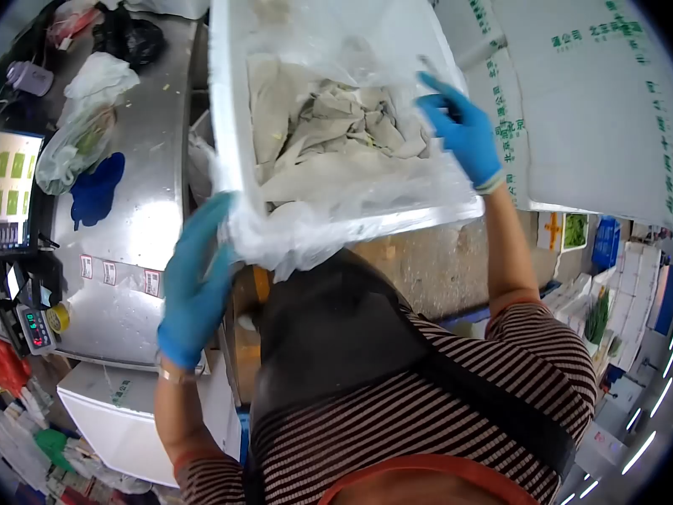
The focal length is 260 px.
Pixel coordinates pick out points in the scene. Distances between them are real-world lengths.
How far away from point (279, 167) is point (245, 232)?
0.247 meters

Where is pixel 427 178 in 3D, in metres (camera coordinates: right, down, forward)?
(0.159, -0.127, 0.418)

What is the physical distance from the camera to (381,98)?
576mm

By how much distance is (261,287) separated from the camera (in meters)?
1.389

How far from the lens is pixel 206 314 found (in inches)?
8.43

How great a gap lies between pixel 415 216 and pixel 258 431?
365 mm

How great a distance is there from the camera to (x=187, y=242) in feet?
0.713

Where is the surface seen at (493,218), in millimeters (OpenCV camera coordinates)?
(214, -45, 303)

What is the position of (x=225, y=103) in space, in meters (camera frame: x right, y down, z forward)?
(-0.156, -0.214, 0.302)

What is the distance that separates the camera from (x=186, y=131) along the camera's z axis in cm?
52.3

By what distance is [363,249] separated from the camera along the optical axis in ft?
4.882

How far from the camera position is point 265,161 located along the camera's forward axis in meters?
0.574

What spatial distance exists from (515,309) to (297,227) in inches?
11.82

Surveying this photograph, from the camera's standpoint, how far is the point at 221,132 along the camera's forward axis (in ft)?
1.027

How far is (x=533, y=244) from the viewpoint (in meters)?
1.794
